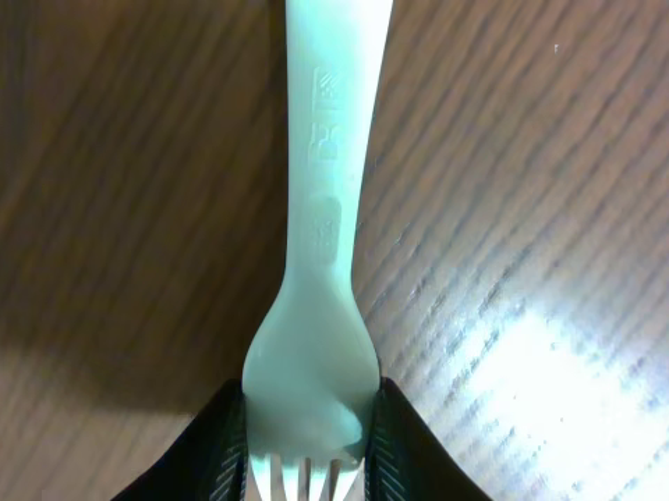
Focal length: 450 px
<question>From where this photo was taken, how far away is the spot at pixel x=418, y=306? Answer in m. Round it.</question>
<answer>Approximately 0.09m.</answer>
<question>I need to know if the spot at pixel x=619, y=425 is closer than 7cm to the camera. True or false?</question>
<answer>False</answer>
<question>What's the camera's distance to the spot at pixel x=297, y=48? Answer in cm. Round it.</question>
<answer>About 8cm.</answer>
